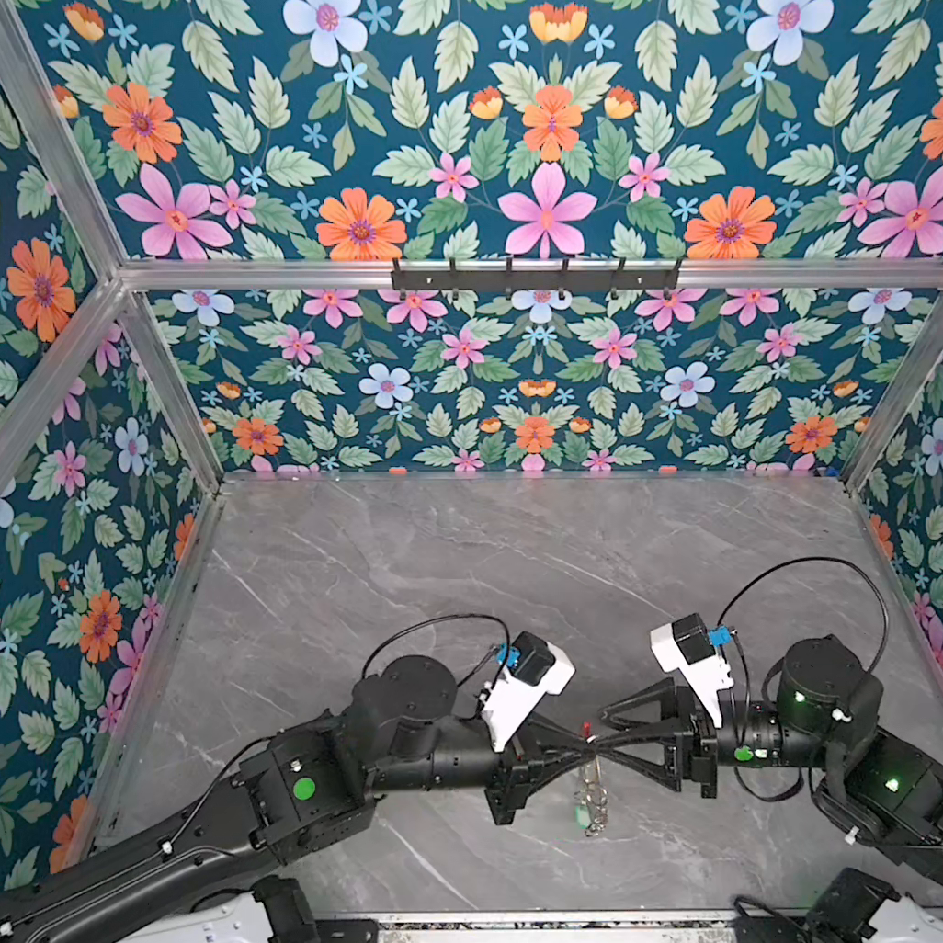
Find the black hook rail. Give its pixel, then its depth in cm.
(564, 278), 93.3 cm
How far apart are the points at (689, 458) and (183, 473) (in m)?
0.913
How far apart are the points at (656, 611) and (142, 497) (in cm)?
83.1
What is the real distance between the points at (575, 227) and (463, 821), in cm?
80.0
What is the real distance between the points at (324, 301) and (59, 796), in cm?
76.0
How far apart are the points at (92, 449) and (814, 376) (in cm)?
111.2
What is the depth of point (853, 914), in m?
0.651
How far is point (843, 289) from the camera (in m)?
0.988
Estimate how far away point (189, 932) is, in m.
0.579
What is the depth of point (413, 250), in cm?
93.8
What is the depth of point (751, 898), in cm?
79.8
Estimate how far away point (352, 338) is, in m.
1.050
